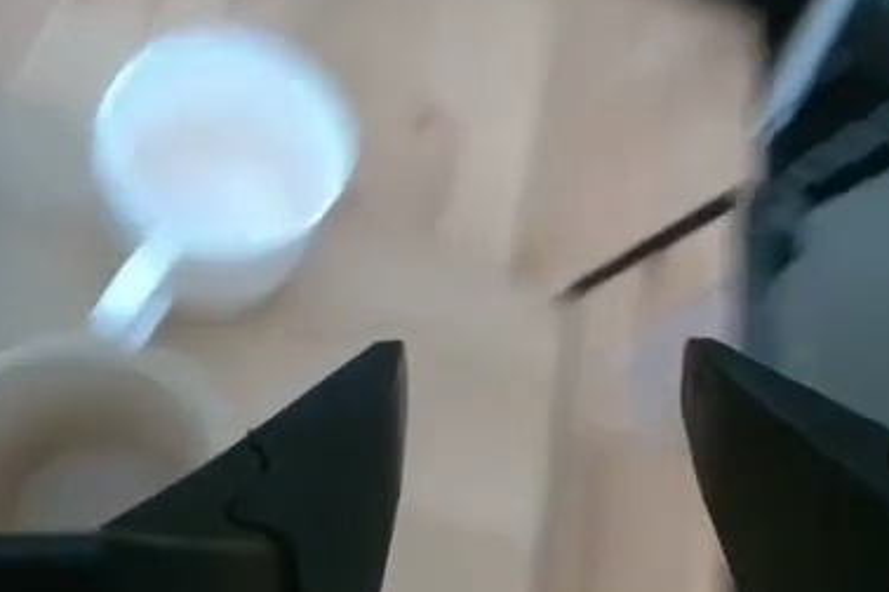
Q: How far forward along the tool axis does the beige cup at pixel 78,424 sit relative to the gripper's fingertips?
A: 5 inches
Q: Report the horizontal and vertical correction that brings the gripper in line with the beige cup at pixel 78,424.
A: left by 6 inches; down by 3 inches
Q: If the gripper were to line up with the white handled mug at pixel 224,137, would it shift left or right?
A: left
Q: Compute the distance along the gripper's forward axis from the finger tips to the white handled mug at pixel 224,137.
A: 7 inches
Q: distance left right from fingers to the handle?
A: left by 5 inches
